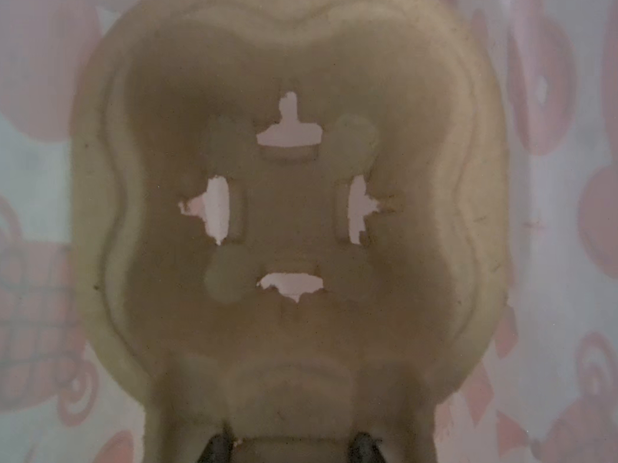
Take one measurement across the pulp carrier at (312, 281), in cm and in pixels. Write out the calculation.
Physical size: about 11.0 cm
Opposite edges: (75, 283), (508, 281)
Size in pixels = sqrt((508 - 75)^2 + (283 - 281)^2) = 433 px
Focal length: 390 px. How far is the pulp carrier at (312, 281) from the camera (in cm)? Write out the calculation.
Depth = focal length * physical size / size in pixels = 390 * 11.0 / 433 = 9.9 cm
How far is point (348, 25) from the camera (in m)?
0.099
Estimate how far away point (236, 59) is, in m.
0.107
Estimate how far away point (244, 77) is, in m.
0.113
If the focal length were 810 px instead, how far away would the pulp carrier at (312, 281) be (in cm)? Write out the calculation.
Depth = focal length * physical size / size in pixels = 810 * 11.0 / 433 = 20.6 cm
